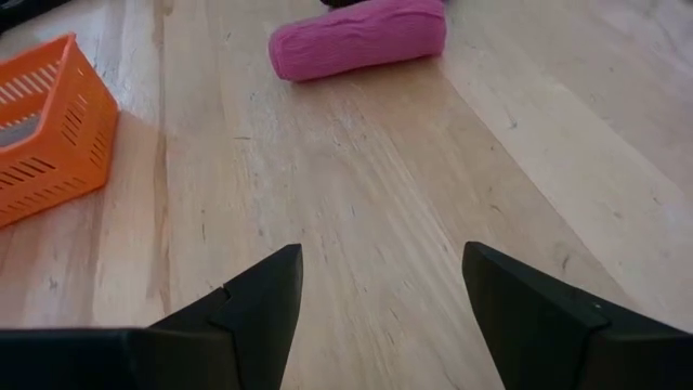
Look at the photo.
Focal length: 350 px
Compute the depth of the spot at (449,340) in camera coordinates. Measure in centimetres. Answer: Close to 13.4 centimetres.
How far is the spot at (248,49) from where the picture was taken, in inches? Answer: Depth: 11.1 inches.
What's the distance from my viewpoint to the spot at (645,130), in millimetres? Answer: I'd say 157 millimetres.
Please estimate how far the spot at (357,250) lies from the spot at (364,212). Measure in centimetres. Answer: 2.0 centimetres
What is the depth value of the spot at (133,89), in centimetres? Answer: Its depth is about 29.6 centimetres.
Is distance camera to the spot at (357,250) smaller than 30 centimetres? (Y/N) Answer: Y
